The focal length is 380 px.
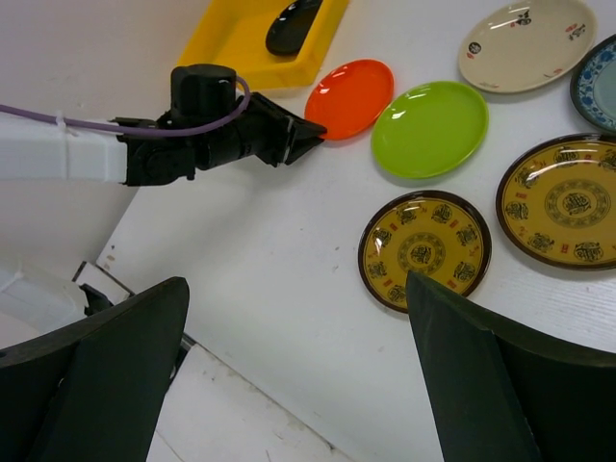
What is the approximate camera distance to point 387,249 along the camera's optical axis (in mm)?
465

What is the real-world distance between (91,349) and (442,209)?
42.1 cm

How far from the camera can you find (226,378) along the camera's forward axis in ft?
1.676

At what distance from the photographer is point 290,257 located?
1.771 ft

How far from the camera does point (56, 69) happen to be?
0.686 metres

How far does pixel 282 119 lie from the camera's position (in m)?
0.506

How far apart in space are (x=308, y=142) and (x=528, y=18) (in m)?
0.333

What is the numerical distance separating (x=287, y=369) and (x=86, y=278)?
21.02 inches

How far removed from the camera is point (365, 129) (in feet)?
1.826

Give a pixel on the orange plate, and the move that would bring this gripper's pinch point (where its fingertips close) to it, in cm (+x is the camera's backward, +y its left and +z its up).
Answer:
(349, 96), offset (-45.2, -6.8, 23.6)

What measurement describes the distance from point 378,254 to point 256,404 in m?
0.242

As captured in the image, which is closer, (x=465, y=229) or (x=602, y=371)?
(x=602, y=371)

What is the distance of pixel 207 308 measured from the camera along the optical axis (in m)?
0.581

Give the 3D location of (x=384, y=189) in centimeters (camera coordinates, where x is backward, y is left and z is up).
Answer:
(-50.6, -9.9, 5.9)

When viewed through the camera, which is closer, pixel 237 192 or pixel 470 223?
pixel 470 223

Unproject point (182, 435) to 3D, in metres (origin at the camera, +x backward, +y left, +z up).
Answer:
(-0.510, 0.172, -0.273)

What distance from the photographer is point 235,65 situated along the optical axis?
82.5cm
